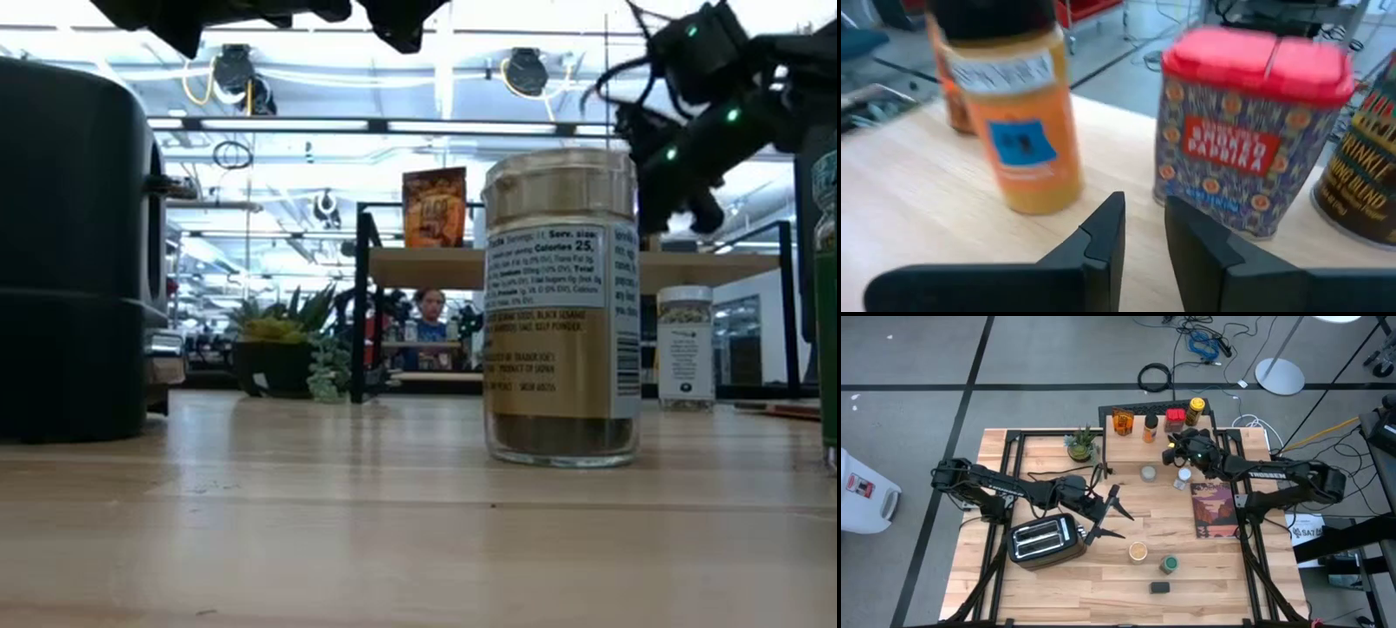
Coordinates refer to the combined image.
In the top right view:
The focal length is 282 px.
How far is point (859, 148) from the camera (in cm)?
20.2
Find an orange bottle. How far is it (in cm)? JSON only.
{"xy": [1010, 113], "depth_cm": 11.1}
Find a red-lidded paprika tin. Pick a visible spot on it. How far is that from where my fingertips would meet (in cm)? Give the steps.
Where the fingertips would meet: at (1146, 205), depth ≈ 10.9 cm
Red-lidded paprika tin: at (1249, 130), depth ≈ 9.8 cm
Forward = object depth - fingertip depth = 9.8 - 10.9 = -1.1 cm
Right of the fingertips ≈ 3.5 cm
Down from the fingertips ≈ -2.8 cm
Straight-line distance = √(forward² + right² + down²) = √((-1.1)² + 3.5² + (-2.8)²) = 4.6 cm
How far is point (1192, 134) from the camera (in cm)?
10.8
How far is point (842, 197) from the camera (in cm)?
16.5
